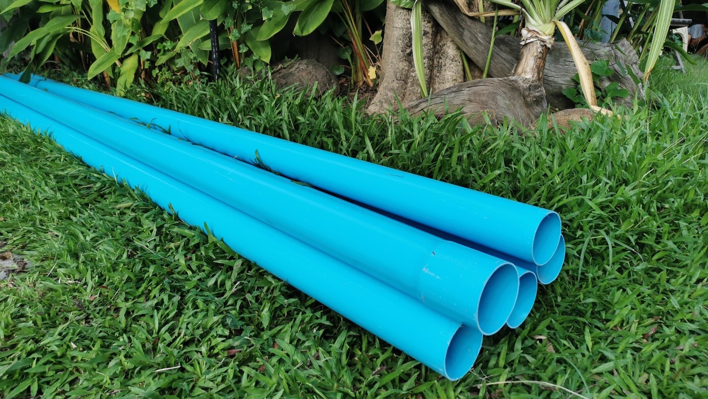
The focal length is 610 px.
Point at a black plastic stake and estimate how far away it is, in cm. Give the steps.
Pixel: (214, 48)
Edge pixels: (212, 19), (217, 80)
Size in the image = √((217 − 212)² + (80 − 19)²) = 61 px
Physical size ≈ 34.8 cm
Depth = focal length × physical size / size in the image = 610 × 34.8 / 61 = 348.0 cm
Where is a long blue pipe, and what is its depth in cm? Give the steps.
Pixel: (357, 181)
Edge pixels: (9, 75), (556, 241)
Size in the image = √((556 − 9)² + (241 − 75)²) = 572 px
Physical size ≈ 188.3 cm
Depth = focal length × physical size / size in the image = 610 × 188.3 / 572 = 200.8 cm
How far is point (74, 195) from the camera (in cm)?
264.8
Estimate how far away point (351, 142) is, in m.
2.541
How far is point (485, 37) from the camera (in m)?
3.069
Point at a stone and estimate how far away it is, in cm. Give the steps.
Pixel: (306, 76)
Edge pixels: (272, 74), (337, 80)
Size in the image = √((337 − 272)² + (80 − 74)²) = 65 px
Physical size ≈ 37.8 cm
Depth = focal length × physical size / size in the image = 610 × 37.8 / 65 = 354.7 cm
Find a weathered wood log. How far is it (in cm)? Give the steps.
Pixel: (488, 101)
Edge pixels: (407, 107), (544, 99)
Size in the image = √((544 − 407)² + (107 − 99)²) = 137 px
Physical size ≈ 62.9 cm
Depth = focal length × physical size / size in the image = 610 × 62.9 / 137 = 280.1 cm
